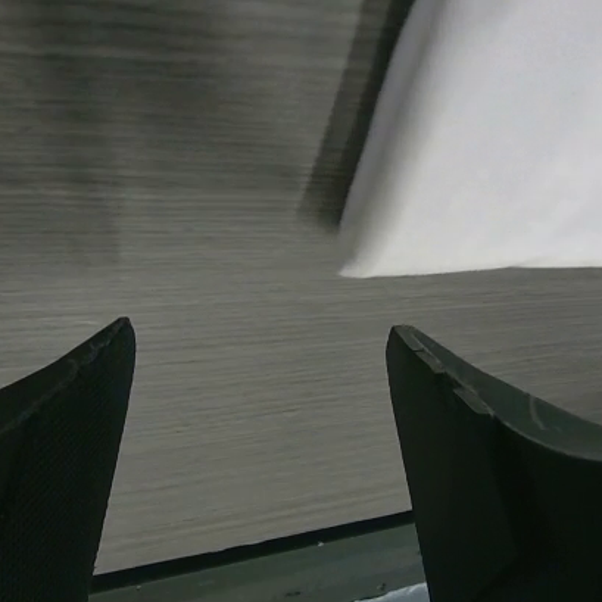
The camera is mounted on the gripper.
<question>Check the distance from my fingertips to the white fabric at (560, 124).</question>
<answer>About 96mm.</answer>
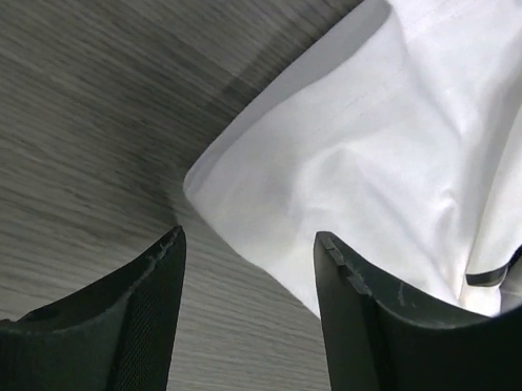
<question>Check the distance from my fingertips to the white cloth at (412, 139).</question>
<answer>About 79mm.</answer>
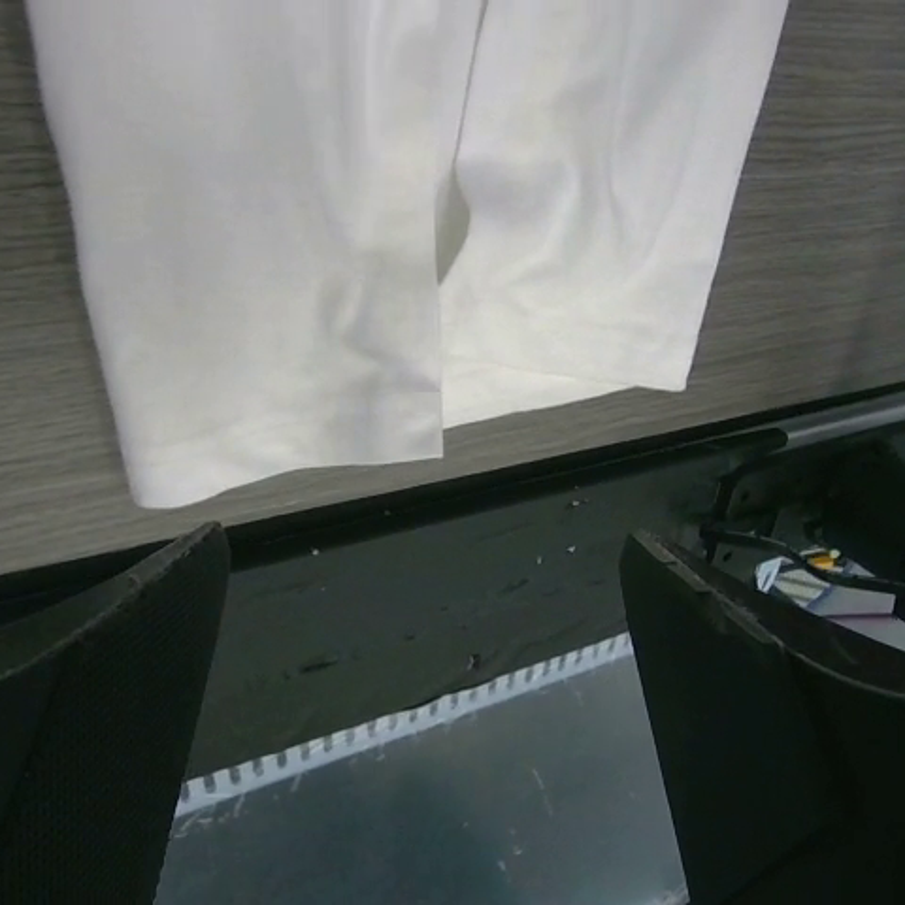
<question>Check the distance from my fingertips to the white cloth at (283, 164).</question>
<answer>About 129mm.</answer>
